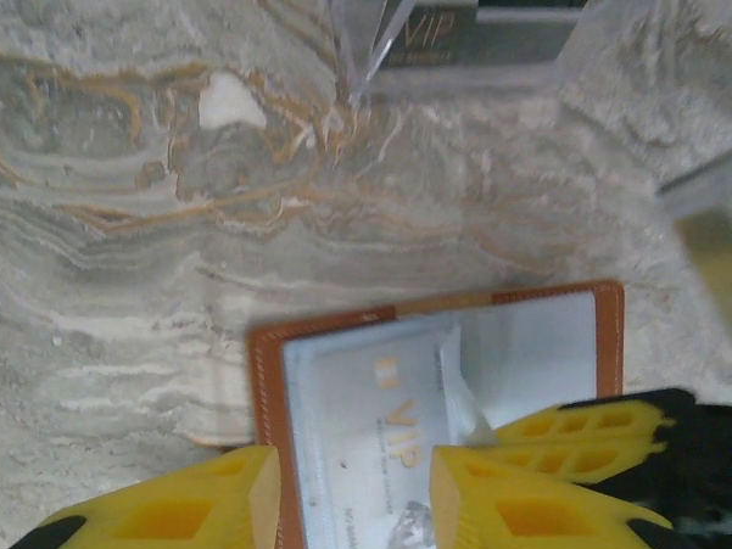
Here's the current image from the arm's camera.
forward distance from the gripper tips along the approach axis to the pale card at column 367, row 420:
72 millimeters
the pale card at column 367, row 420 left/right from fingers:
5 millimeters to the right
